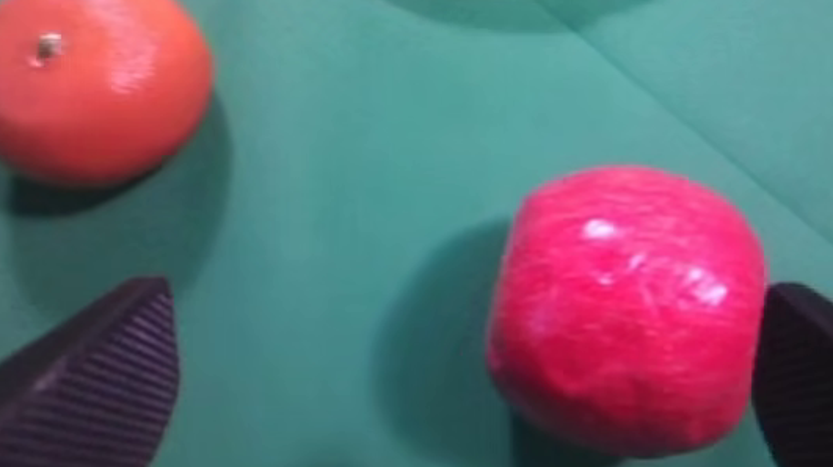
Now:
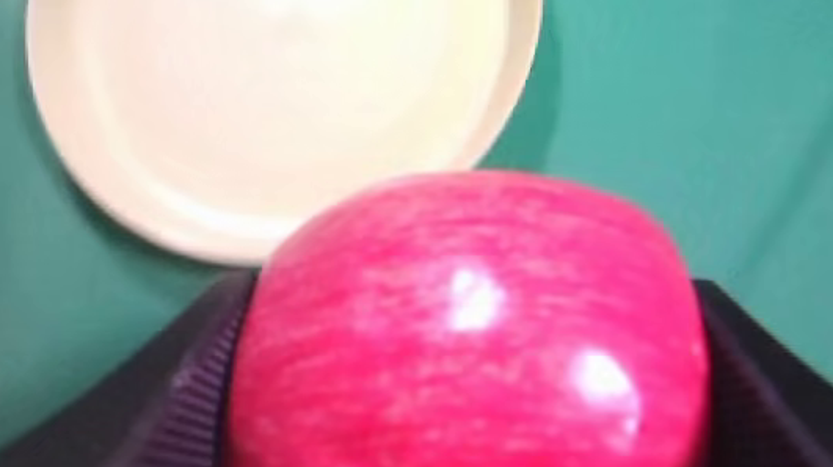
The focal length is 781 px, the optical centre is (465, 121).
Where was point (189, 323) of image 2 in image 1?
on the gripper
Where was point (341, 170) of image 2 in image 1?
out of view
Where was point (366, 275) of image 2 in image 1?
moved
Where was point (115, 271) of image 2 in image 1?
[345, 0]
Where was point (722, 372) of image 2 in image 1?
on the gripper
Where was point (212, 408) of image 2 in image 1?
on the gripper
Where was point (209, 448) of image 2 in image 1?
on the gripper
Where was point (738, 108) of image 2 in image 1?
out of view
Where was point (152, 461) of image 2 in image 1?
on the gripper
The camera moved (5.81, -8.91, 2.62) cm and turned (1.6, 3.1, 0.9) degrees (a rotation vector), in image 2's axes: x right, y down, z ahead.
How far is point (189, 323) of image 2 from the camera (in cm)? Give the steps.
Match in image 1: it moves with the camera, so can't triangulate
Depth by eye ≈ 10.2 cm
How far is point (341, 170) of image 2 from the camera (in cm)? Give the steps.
Match in image 1: out of view, so can't triangulate
Depth by eye ≈ 27.5 cm
